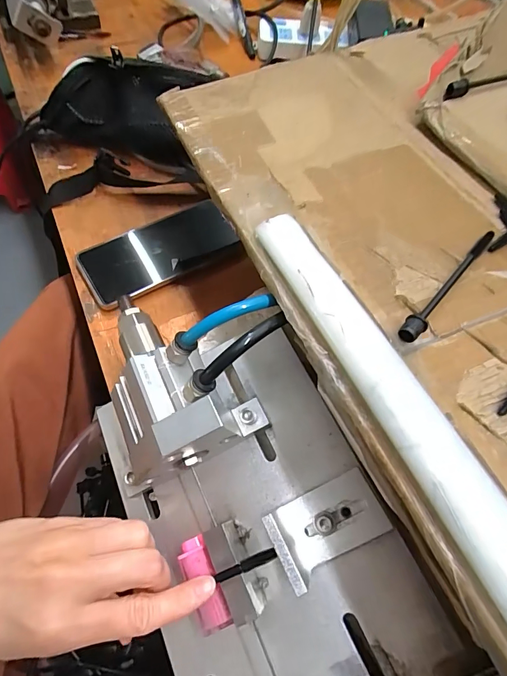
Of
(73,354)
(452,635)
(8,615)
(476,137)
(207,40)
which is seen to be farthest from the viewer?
(207,40)

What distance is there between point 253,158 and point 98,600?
11.38 inches

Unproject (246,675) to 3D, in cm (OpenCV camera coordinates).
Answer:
(-0.6, 19.4, 22.8)

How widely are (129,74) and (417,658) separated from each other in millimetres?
555

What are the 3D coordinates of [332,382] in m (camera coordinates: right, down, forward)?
(0.038, 0.022, 0.202)

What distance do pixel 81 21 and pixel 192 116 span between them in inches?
20.60

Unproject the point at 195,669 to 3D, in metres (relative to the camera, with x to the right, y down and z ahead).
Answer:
(-0.036, 0.196, 0.231)

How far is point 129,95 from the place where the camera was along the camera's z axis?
1.450ft

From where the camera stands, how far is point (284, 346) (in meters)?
0.288

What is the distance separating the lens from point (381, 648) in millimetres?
223

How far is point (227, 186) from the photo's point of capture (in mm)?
272

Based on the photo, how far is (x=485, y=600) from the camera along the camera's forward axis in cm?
15.7

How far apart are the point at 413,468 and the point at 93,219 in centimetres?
39.8

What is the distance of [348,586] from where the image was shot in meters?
0.236

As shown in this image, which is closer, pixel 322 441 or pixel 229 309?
pixel 229 309

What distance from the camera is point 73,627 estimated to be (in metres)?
0.173

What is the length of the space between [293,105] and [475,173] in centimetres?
13.9

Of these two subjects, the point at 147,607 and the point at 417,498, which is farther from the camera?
the point at 147,607

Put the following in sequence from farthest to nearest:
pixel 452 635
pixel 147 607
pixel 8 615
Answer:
pixel 452 635
pixel 147 607
pixel 8 615

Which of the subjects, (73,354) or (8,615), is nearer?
(8,615)

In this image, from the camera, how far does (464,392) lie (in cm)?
20.2

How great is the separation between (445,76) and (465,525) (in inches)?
12.11

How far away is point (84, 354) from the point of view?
0.455 meters
